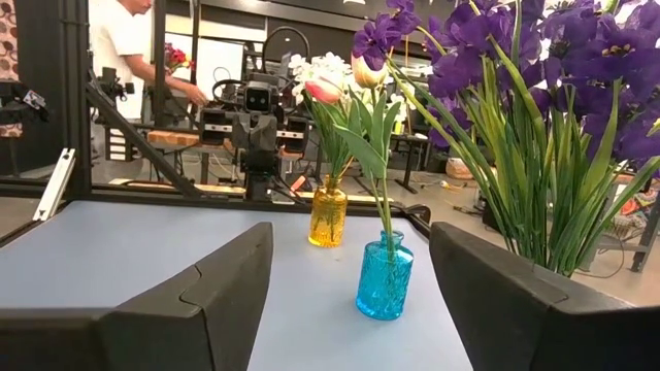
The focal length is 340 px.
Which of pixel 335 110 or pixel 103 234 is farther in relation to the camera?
pixel 103 234

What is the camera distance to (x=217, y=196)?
2.510 ft

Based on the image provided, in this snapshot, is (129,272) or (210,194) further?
(210,194)

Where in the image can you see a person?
(129, 42)

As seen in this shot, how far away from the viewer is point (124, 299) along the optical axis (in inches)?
15.62

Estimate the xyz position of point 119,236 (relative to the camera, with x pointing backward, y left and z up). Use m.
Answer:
(-0.549, 0.344, -0.088)

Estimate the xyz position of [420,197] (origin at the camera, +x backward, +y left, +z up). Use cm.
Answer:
(-430.9, -117.7, -18.6)

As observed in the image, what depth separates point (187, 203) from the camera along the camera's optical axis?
0.73m

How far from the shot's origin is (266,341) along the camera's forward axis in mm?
361

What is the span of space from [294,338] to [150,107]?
2.02 m

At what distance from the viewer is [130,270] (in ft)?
1.51

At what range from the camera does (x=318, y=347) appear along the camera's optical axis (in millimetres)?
363

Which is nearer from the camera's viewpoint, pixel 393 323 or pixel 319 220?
pixel 393 323

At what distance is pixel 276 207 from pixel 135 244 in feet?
1.01

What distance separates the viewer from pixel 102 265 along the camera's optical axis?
46.2 cm

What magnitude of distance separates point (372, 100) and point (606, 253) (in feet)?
12.43

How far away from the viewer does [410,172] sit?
4916 millimetres

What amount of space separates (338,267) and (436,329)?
180 millimetres
